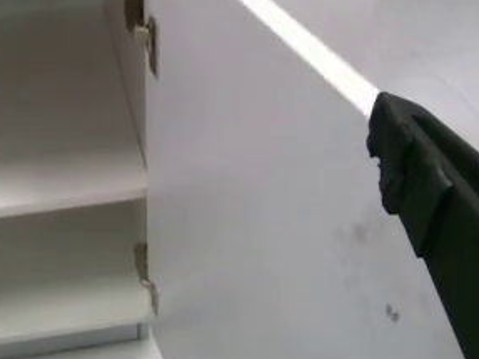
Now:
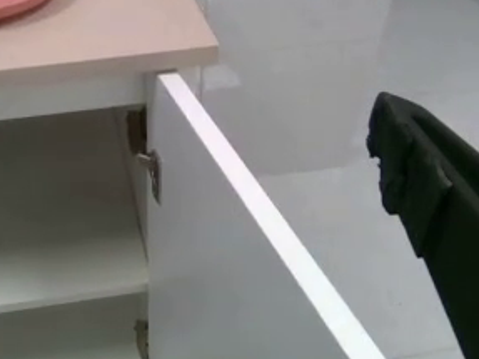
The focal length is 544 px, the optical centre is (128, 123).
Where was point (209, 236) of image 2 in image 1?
[206, 73]
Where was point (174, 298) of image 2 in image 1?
[171, 180]
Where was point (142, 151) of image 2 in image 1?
[139, 23]
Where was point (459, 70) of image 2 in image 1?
[460, 32]
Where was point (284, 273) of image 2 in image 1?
[281, 58]
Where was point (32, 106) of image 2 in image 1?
out of view
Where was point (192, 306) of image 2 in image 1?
[189, 175]
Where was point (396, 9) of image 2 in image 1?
out of view
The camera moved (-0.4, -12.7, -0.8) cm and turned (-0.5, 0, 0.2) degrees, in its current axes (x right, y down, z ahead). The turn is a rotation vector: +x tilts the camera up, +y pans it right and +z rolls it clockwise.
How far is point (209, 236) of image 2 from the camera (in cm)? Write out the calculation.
Same point in image 1: (206, 73)
Lens distortion: small
Corrected for the turn = (206, 73) rotated by (0.5, 0, -0.2) degrees = (206, 68)
Shift in y = 68 - 236 = -168 px
Pixels from centre = 68 - 123 = -55 px
Depth = (focal length × move down - pixels from centre × move ahead) / shift = (544 × (-12.7) - (-55) × (-0.8)) / (-168) = (-6908.8 - 44) / (-168) = -6952.8 / (-168) = 41.4 cm
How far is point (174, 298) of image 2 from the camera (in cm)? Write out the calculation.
Same point in image 1: (171, 180)
Lens distortion: small
Corrected for the turn = (171, 180) rotated by (0.5, 0, -0.2) degrees = (171, 175)
Shift in y = 175 - 298 = -123 px
Pixels from centre = 175 - 123 = 52 px
Depth = (focal length × move down - pixels from centre × move ahead) / shift = (544 × (-12.7) - 52 × (-0.8)) / (-123) = (-6908.8 - (-41.6)) / (-123) = -6867.2 / (-123) = 55.8 cm
